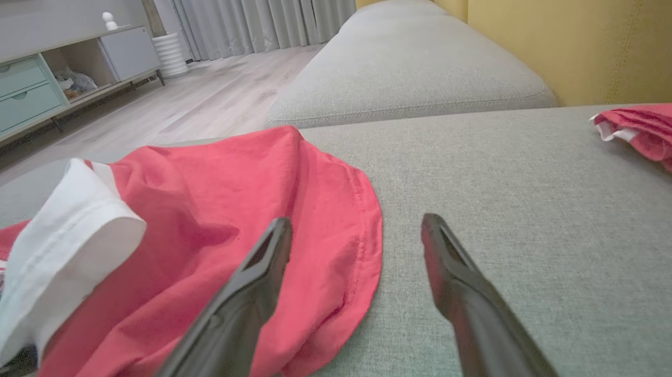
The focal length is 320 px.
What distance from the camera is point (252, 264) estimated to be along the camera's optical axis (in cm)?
8.9

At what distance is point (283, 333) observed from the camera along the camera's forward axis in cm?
15.0

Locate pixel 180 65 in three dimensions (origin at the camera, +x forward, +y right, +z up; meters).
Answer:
(3.142, -1.482, 1.175)

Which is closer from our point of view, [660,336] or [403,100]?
[660,336]

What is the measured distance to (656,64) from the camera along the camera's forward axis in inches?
16.18

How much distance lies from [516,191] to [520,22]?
28.41 inches

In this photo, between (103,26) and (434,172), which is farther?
(103,26)

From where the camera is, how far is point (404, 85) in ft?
1.925

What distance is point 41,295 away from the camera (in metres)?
0.120

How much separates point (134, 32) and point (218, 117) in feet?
4.705

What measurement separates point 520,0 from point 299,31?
3143mm

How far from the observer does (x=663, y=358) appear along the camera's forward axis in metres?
0.124

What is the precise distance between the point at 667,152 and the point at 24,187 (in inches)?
27.06

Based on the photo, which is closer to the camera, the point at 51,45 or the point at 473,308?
the point at 473,308

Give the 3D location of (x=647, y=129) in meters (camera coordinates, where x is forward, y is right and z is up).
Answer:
(0.213, 0.223, 0.042)

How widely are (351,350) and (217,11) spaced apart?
13.463ft

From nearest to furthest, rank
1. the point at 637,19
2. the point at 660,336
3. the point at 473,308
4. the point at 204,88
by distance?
the point at 473,308 < the point at 660,336 < the point at 637,19 < the point at 204,88

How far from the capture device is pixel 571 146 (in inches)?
10.54

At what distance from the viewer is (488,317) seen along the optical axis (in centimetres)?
6.5

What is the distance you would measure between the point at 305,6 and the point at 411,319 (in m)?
3.773

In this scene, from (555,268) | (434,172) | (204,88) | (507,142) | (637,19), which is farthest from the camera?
(204,88)

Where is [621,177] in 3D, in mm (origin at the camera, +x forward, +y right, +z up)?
(220, 209, 9)

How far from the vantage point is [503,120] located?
0.347 m
